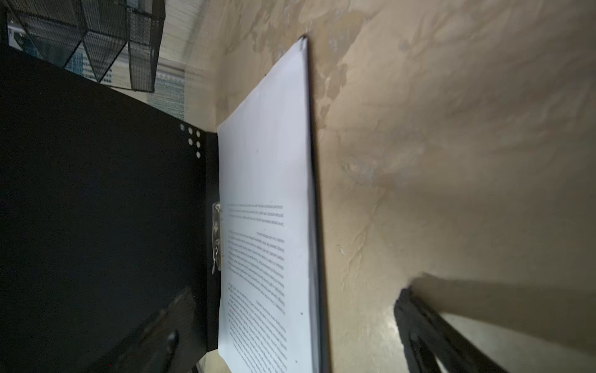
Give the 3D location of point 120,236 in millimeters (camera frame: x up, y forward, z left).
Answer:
(-50, 215, 178)

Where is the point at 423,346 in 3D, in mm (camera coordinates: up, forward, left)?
(-59, 82, -50)

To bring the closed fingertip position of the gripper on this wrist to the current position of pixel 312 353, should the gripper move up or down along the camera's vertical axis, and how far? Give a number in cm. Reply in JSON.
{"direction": "down", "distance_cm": 5.6}

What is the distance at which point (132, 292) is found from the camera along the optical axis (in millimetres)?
217

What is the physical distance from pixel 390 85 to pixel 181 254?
0.928 ft

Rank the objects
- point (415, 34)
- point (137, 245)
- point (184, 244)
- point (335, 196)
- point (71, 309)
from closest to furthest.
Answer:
point (415, 34)
point (335, 196)
point (71, 309)
point (137, 245)
point (184, 244)

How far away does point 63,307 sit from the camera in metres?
0.18

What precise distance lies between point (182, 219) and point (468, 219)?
0.29 metres

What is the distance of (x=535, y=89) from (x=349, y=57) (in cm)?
8.1

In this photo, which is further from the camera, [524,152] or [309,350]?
[309,350]

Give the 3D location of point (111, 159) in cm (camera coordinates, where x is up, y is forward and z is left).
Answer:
(2.3, 21.5, 18.8)

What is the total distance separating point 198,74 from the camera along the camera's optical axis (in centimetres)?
48.2

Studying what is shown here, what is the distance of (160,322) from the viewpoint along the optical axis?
0.07m

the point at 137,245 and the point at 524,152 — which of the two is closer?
the point at 524,152

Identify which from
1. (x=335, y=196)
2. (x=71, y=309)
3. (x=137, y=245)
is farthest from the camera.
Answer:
(x=137, y=245)

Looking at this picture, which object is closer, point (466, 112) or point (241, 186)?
point (466, 112)

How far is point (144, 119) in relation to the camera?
0.805ft

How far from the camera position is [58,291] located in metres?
0.17

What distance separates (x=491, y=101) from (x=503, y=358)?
83mm

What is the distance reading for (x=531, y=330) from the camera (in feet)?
0.22

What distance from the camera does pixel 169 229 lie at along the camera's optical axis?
0.844 feet

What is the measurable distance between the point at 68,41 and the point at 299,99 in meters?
0.73

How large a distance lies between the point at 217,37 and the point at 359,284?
16.02 inches

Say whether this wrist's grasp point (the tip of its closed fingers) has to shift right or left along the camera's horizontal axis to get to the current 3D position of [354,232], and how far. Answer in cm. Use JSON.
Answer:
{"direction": "right", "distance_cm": 3.4}

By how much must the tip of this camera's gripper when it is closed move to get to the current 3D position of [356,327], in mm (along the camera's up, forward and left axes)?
(-24, 23, -35)

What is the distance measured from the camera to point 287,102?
0.545ft

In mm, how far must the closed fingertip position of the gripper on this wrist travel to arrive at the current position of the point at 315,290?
51
